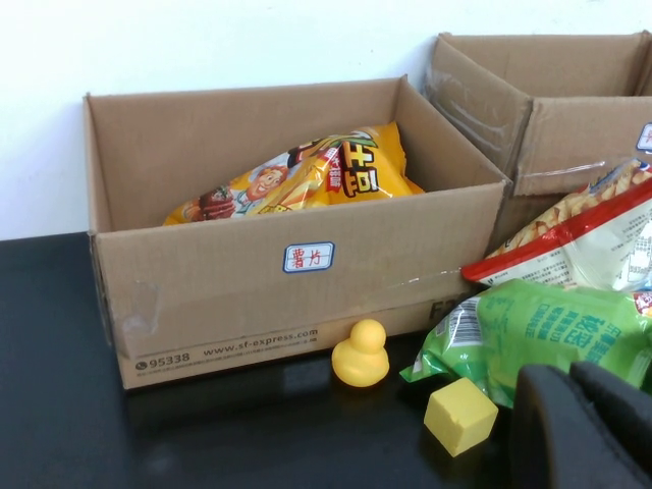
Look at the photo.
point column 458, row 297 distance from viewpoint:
55.4 cm
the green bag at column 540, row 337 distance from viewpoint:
43.3 cm
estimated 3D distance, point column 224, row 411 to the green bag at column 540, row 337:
24.0 cm
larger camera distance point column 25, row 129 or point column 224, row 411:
point column 25, row 129
